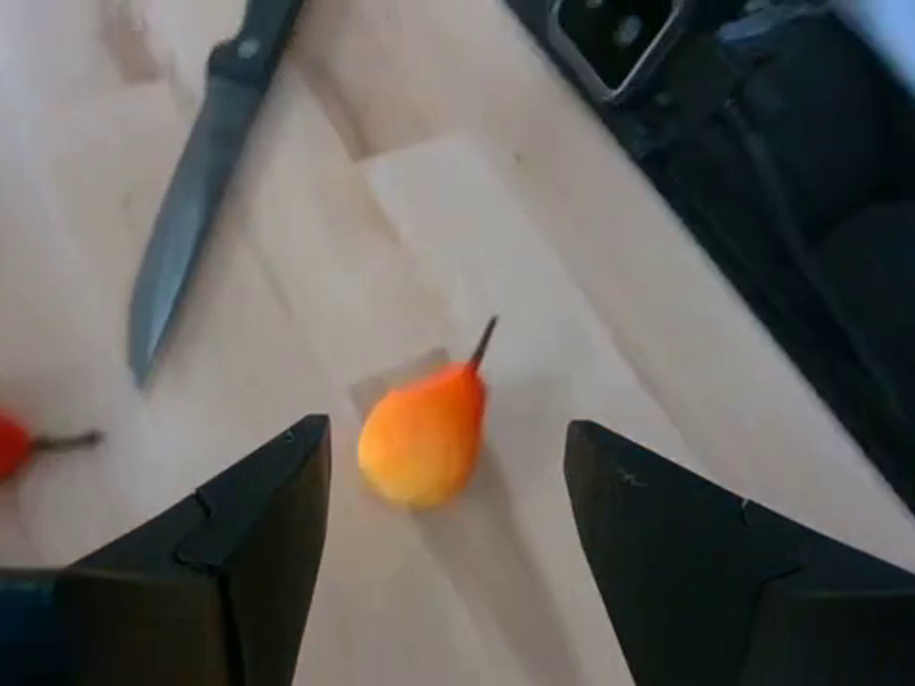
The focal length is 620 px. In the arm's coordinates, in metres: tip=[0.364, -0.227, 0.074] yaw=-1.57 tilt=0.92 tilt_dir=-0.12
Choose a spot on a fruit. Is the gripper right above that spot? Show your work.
Fruit: at (420, 439)
Where the gripper would land: (399, 543)
Offset right in the picture ≈ 0.001 m
Offset up in the picture ≈ 0.019 m
Picture right, in the arm's axes = (cos(yaw), sin(yaw)) = (cos(-1.57), sin(-1.57)) = (0.001, -1.000)
Picture up, in the arm's axes = (-sin(yaw), cos(yaw)) = (1.000, 0.001)
Move = offset right * picture right + offset up * picture up = 0.001 * (0.001, -1.000) + 0.019 * (1.000, 0.001) = (0.019, -0.001) m
Target = tip + move = (0.364, -0.227) + (0.019, -0.001) = (0.383, -0.228) m
Distance to move = sqrt(0.019^2 + (-0.001)^2) = 0.019 m
Lined up (within 0.02 m)? 0.019 < 0.02, so yes
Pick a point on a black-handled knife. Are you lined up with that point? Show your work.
Black-handled knife: at (243, 63)
Where the gripper would land: (399, 543)
Offset right in the picture ≈ -0.057 m
Offset up in the picture ≈ 0.148 m
Picture right, in the arm's axes = (cos(yaw), sin(yaw)) = (cos(-1.57), sin(-1.57)) = (0.001, -1.000)
Picture up, in the arm's axes = (-sin(yaw), cos(yaw)) = (1.000, 0.001)
Move = offset right * picture right + offset up * picture up = -0.057 * (0.001, -1.000) + 0.148 * (1.000, 0.001) = (0.148, 0.057) m
Target = tip + move = (0.364, -0.227) + (0.148, 0.057) = (0.512, -0.170) m
Distance to move = sqrt(0.148^2 + 0.057^2) = 0.159 m
Lined up (within 0.02 m)? 0.159 >= 0.02, so no
